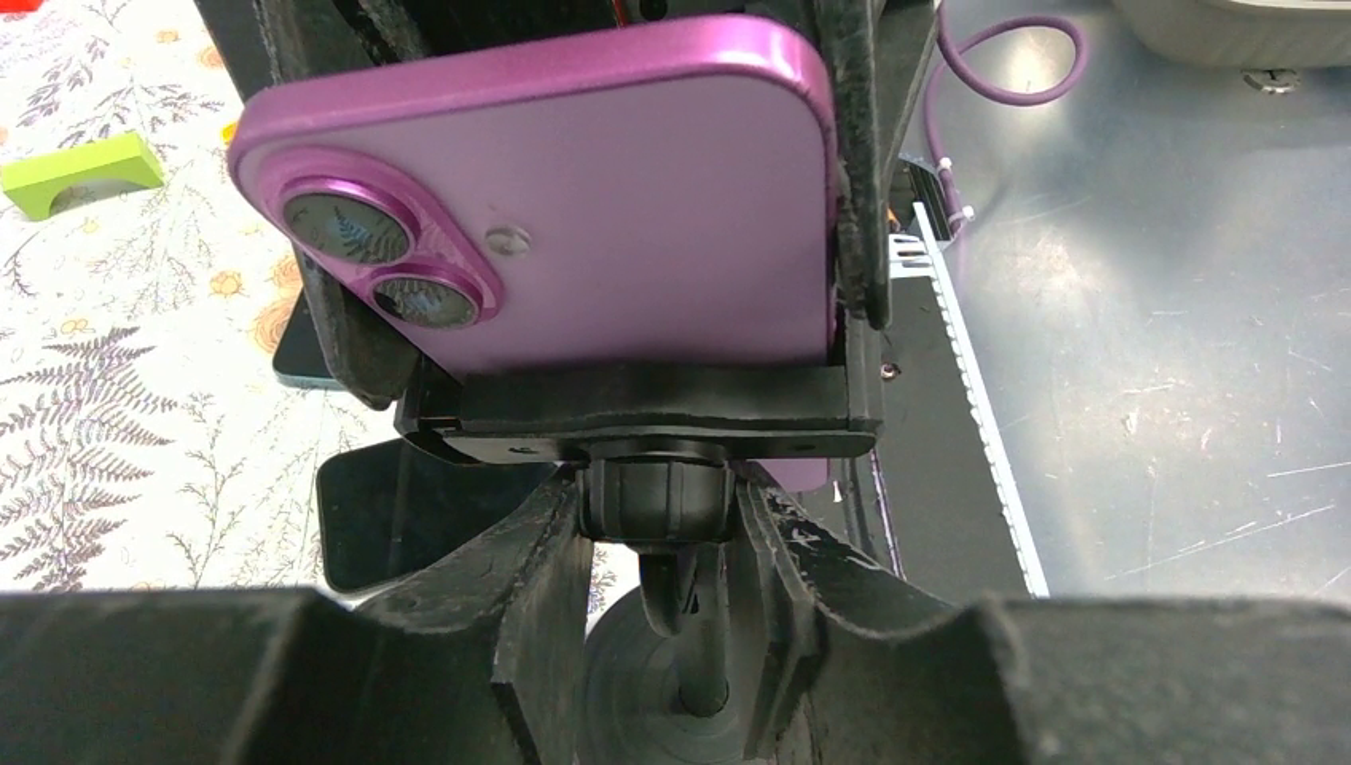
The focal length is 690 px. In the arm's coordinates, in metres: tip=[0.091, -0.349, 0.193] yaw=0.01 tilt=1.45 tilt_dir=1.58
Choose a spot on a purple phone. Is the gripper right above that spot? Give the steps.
Purple phone: at (559, 195)
Spot straight below the gripper: (668, 475)
Error right in the picture ≈ -0.012 m
Error up in the picture ≈ -0.005 m (measured parallel to the ground, though from here the point appears above the landing spot)
Picture right, in the arm's axes = (cos(yaw), sin(yaw)) = (cos(0.01), sin(0.01)) = (1.000, 0.010)
Picture up, in the arm's axes = (-sin(yaw), cos(yaw)) = (-0.010, 1.000)
Move = error right * picture right + error up * picture up = -0.012 * (1.000, 0.010) + (-0.005) * (-0.010, 1.000) = (-0.012, -0.005) m
Target = tip + move = (0.091, -0.349) + (-0.012, -0.005) = (0.079, -0.354) m
Length of the move = sqrt((-0.012)^2 + (-0.005)^2) = 0.013 m
Lined up (within 0.02 m)? 0.013 < 0.02, so yes
